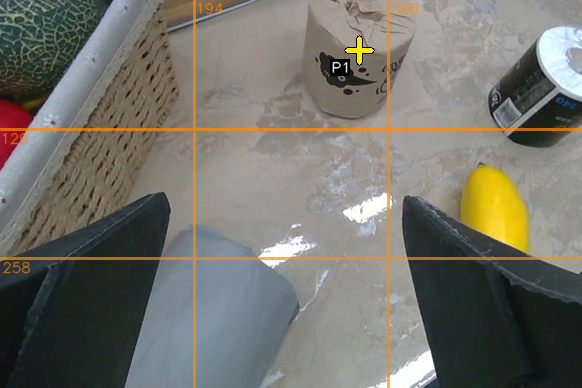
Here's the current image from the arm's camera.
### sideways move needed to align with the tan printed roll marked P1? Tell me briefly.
For the tan printed roll marked P1: 0.058 meters right.

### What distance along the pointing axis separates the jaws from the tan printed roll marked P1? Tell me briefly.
I'd say 0.227 meters.

